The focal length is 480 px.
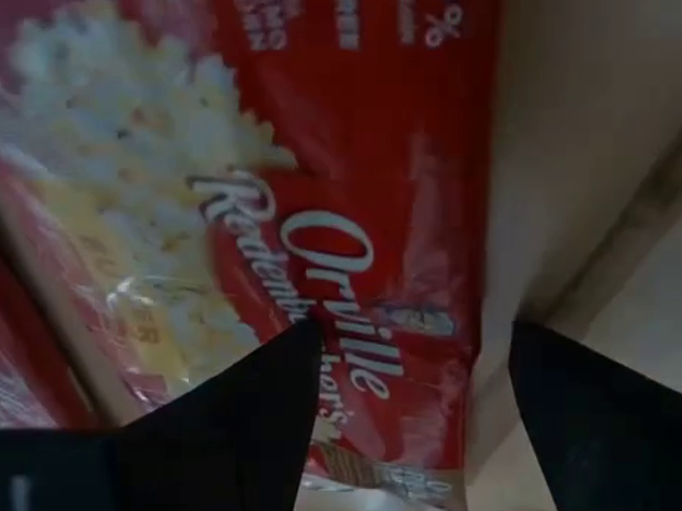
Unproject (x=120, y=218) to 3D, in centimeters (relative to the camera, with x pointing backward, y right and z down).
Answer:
(-10.6, -4.7, -0.8)

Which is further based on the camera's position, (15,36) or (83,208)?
(83,208)

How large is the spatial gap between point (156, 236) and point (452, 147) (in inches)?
2.62

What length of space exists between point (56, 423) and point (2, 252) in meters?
0.072

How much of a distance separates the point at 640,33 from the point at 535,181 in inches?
1.02

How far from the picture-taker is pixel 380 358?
107mm

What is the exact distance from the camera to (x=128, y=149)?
0.309 ft

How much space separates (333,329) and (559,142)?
0.059 meters

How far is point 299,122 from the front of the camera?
78mm

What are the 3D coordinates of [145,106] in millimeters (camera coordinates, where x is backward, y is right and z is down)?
(-87, -34, -26)

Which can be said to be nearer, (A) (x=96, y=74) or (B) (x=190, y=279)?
(A) (x=96, y=74)

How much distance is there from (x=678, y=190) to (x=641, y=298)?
2.4cm

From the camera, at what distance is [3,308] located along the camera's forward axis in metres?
0.143

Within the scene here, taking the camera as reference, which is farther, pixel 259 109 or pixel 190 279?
pixel 190 279

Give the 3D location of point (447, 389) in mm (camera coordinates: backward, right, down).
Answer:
(-108, 25, 31)

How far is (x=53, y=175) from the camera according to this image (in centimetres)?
10.5

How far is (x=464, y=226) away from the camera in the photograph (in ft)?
0.269

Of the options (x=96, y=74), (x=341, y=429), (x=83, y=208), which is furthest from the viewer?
(x=341, y=429)

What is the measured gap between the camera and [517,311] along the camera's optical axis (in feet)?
0.318

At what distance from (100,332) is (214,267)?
0.052 m

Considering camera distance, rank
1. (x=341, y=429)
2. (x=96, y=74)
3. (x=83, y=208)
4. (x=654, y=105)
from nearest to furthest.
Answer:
1. (x=654, y=105)
2. (x=96, y=74)
3. (x=83, y=208)
4. (x=341, y=429)

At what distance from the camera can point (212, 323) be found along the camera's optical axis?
0.118 m

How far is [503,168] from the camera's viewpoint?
0.079m
